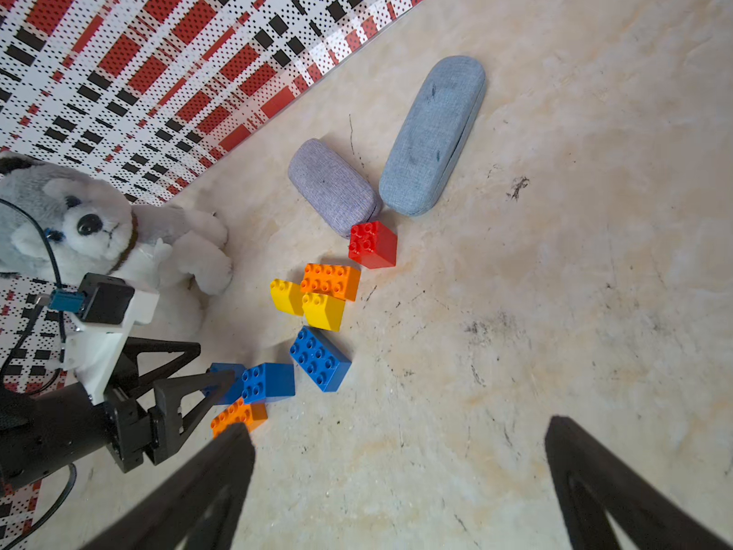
### How far ahead of your fingertips is the plush dog, counting only the way the gripper faces?
About 0.277 m

### You're trying to reach the plush dog. Move left or right?
Left

### For this image, determine the depth of the orange brick at 334,281.
About 0.327 m

### The gripper needs to line up with the orange brick at 334,281; what side-to-side move does that take?
Left 0.067 m

